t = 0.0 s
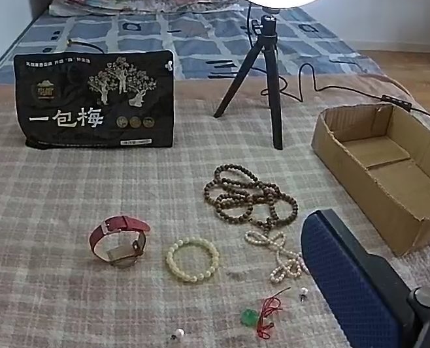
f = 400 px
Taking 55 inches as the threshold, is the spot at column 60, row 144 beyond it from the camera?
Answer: no
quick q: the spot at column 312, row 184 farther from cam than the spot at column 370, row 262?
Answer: yes
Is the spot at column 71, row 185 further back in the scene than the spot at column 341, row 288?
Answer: yes
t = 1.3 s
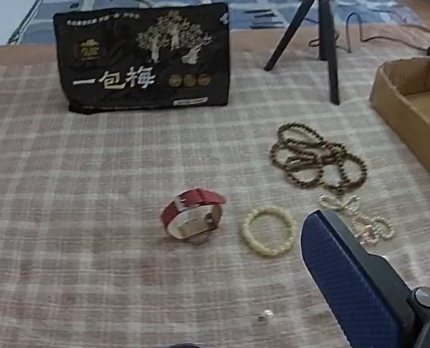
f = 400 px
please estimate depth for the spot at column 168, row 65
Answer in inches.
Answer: 20.7 inches
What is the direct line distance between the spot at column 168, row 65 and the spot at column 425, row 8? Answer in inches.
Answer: 73.9 inches
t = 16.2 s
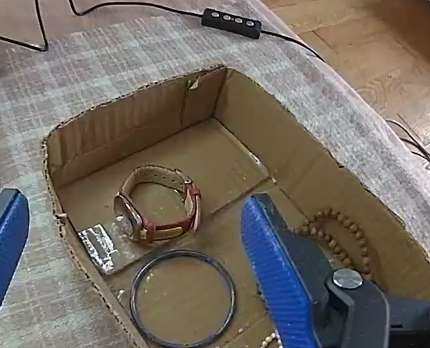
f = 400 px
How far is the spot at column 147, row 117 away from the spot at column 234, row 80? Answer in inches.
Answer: 3.0 inches
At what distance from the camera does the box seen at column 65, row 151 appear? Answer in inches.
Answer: 10.4 inches
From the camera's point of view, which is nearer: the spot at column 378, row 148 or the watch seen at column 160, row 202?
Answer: the watch seen at column 160, row 202
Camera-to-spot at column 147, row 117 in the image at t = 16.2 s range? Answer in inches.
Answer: 11.7 inches
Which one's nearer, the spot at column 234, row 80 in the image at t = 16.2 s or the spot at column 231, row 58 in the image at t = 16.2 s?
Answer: the spot at column 234, row 80 in the image at t = 16.2 s
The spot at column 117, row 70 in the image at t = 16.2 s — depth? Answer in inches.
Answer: 14.6 inches
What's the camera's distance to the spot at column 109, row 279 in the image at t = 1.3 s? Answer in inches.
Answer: 14.3 inches
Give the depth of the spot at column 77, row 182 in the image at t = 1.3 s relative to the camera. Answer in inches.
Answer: 17.6 inches
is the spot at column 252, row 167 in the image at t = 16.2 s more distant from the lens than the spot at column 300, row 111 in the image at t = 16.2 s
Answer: no
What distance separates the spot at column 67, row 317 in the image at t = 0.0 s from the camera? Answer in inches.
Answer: 14.2 inches
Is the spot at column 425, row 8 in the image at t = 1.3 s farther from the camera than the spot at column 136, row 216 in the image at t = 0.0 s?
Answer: yes
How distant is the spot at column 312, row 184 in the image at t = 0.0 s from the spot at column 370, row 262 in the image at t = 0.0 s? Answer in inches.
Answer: 18.8 inches
